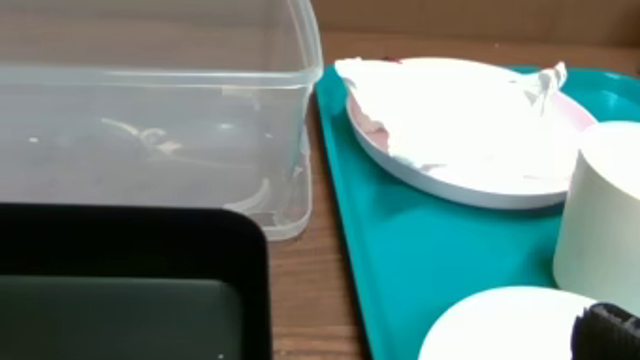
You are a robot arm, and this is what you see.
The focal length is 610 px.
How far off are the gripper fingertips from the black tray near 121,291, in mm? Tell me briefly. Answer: My estimate: 233 mm.
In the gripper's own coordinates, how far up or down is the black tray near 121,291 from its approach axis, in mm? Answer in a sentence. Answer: It's 144 mm down.
